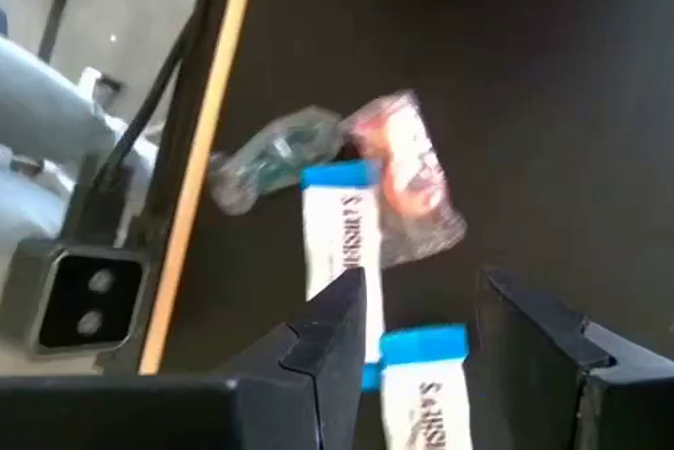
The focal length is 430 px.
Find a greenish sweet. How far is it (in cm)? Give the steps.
Pixel: (266, 169)
Opposite edges: (211, 196), (342, 117)
Size in pixels = √((342 - 211)² + (196 - 117)²) = 153 px
Actual size ≈ 6.8 cm
Distance = focal length × actual size / size in pixels = 430 × 6.8 / 153 = 19.1 cm
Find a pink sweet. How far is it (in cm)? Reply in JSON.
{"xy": [406, 185], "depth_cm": 17.6}
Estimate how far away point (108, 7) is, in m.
1.475
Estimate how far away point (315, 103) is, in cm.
20.6
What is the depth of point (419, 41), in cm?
19.5
